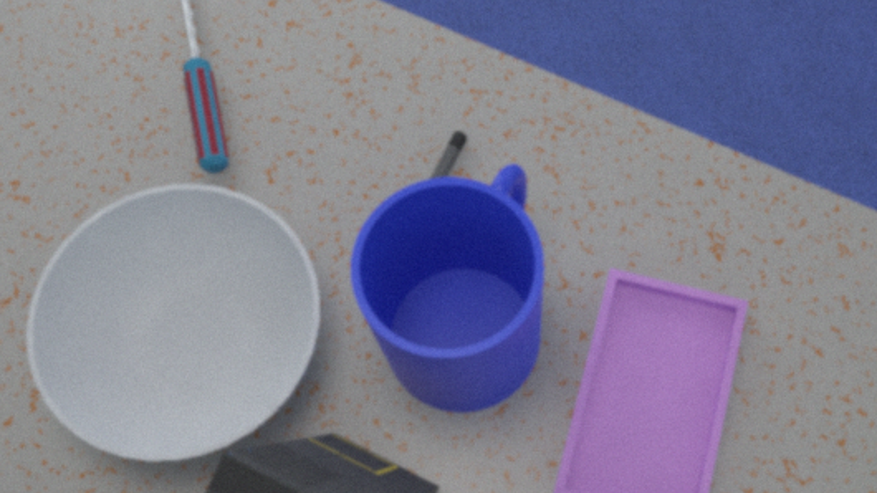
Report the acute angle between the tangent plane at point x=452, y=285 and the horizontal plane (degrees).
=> 0 deg
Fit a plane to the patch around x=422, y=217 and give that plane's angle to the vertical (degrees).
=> 1 deg
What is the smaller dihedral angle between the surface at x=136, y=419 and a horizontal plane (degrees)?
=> 45 deg
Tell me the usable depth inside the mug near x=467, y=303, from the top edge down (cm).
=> 11 cm
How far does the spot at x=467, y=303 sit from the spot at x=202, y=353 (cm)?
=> 15 cm
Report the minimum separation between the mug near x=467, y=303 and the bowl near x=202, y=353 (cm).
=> 3 cm
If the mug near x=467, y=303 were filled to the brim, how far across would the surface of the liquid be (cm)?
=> 8 cm
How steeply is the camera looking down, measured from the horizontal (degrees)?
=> 67 deg
